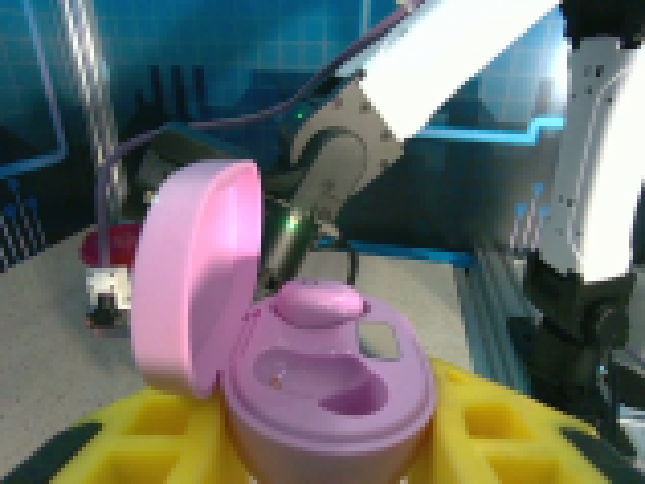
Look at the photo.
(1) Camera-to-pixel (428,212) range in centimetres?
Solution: Pixel (428,212) sits about 71 cm away.
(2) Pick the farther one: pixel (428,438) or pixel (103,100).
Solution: That would be pixel (103,100).
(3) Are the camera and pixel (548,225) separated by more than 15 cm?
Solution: Yep
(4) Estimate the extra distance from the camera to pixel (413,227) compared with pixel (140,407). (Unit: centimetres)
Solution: 66 cm behind.
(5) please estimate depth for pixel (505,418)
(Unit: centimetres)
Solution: Close to 7 cm.
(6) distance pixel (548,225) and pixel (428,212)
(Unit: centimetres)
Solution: The distance is about 35 cm.
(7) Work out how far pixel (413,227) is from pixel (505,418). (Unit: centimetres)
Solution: 67 cm or so.
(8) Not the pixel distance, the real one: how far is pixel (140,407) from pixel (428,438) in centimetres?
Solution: It's about 5 cm.
